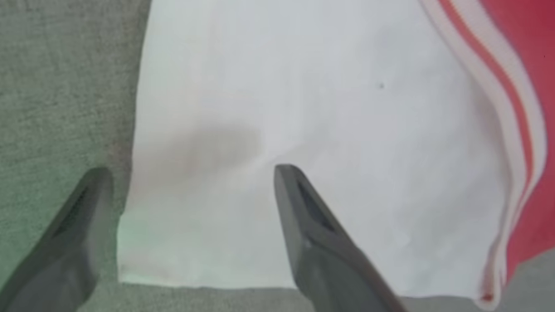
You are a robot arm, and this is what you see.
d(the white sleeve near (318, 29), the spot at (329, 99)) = 2.1 cm
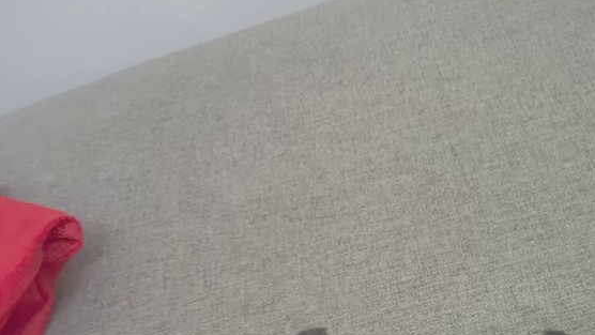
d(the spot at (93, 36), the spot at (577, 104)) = 49.0 cm
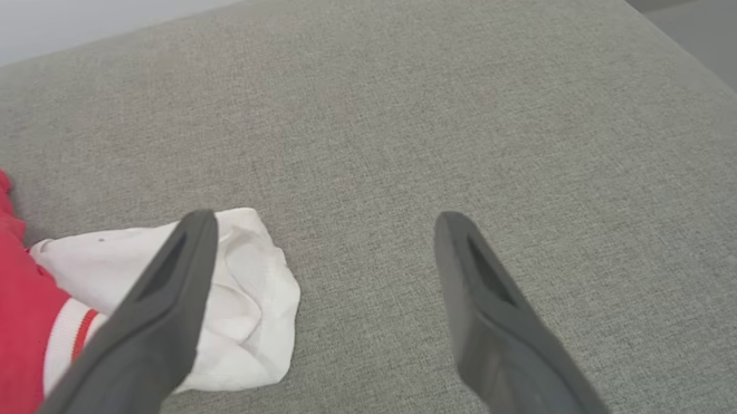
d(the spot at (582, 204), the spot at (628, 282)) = 4.2 cm
